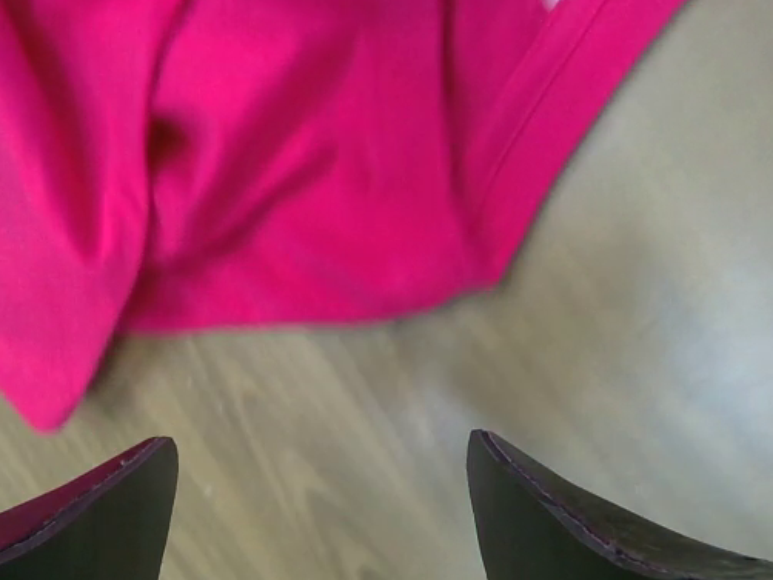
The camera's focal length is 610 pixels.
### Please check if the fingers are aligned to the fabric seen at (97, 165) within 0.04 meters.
Nope

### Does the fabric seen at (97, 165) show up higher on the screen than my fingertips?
Yep.

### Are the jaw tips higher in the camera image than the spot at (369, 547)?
Yep.

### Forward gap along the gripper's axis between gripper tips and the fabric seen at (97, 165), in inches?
Approximately 3.8 inches.

